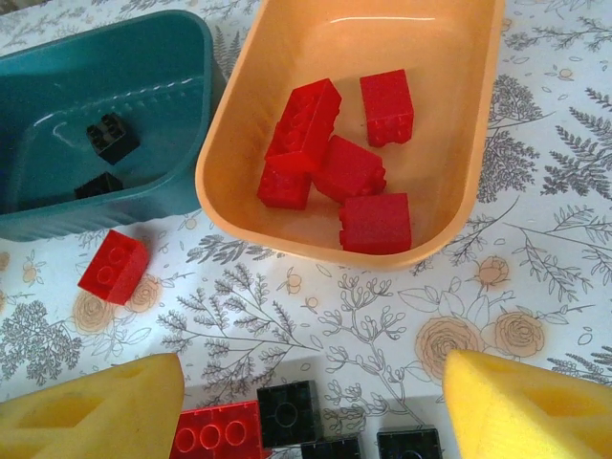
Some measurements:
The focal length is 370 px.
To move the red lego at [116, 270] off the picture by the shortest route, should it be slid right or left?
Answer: left
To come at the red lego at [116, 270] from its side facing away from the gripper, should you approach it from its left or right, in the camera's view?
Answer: left
